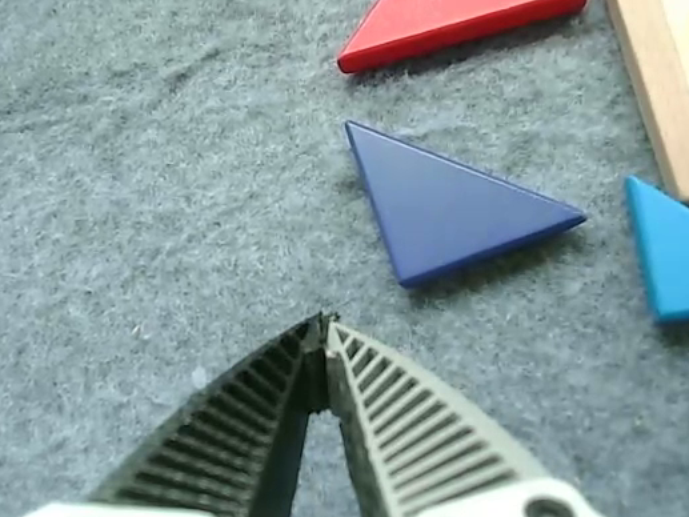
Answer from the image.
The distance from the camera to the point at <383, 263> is 0.157 m.
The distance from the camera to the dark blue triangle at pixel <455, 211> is 0.145 m.
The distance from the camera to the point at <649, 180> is 0.144 m.
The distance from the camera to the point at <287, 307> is 0.162 m.
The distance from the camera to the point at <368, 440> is 0.091 m.
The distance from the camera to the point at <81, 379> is 0.176 m.
